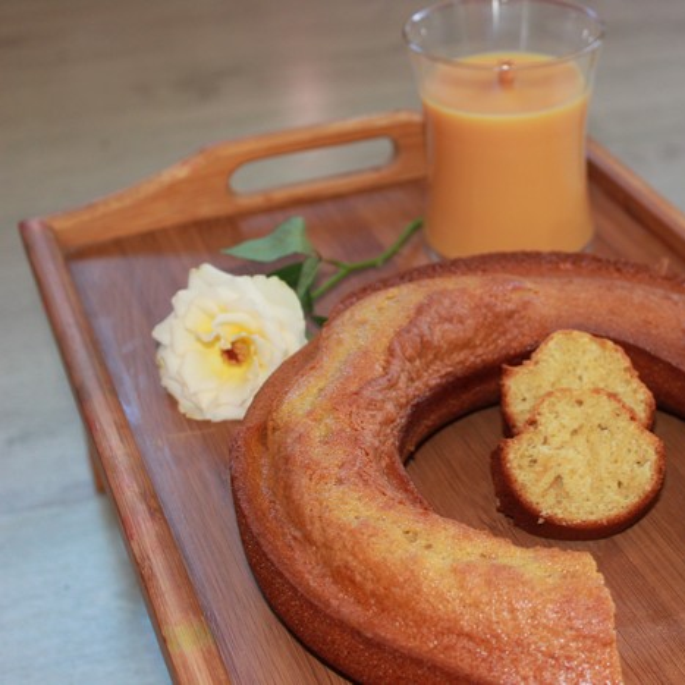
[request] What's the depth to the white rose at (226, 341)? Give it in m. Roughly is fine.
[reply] 0.72 m
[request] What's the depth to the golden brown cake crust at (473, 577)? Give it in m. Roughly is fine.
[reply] 0.60 m
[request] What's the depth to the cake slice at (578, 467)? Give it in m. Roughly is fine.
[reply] 0.67 m
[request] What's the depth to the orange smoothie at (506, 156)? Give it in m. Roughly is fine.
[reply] 0.79 m
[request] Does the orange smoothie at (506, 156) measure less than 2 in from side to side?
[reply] no
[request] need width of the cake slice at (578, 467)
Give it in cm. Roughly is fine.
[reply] 6 cm
